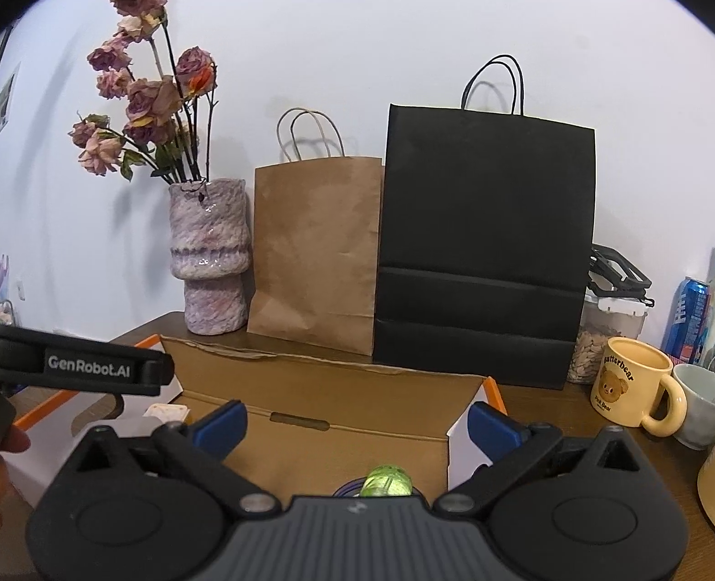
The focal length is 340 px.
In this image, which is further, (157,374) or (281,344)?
(281,344)

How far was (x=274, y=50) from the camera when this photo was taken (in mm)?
471

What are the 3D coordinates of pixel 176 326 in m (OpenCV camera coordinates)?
(-0.317, 0.057, 0.531)

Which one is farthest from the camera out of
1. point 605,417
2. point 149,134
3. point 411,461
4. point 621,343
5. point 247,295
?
point 247,295

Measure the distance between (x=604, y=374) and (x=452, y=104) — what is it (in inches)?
16.31

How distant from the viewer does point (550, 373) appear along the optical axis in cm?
36.4

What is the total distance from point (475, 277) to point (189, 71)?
43.1 cm

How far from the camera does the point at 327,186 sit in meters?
0.452

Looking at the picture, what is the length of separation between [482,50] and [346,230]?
357 millimetres

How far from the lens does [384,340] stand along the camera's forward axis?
16.40 inches

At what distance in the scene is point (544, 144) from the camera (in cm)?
31.9

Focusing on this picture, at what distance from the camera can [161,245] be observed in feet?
2.069

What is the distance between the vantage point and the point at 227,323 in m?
0.511

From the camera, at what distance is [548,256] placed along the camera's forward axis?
343mm

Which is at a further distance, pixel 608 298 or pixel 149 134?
pixel 149 134

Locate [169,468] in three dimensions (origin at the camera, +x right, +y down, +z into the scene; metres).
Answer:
(-0.049, 0.045, 0.068)

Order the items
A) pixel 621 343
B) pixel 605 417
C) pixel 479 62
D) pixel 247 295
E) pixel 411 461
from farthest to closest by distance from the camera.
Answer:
pixel 247 295
pixel 479 62
pixel 621 343
pixel 605 417
pixel 411 461

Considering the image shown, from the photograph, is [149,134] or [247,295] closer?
[149,134]

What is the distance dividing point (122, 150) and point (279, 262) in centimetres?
32.6

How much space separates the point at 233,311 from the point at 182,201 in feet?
0.636

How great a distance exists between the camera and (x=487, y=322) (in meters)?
0.378

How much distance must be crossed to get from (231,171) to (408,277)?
1.237 feet

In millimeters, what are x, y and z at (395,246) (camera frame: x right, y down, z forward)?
(44, -52, 393)
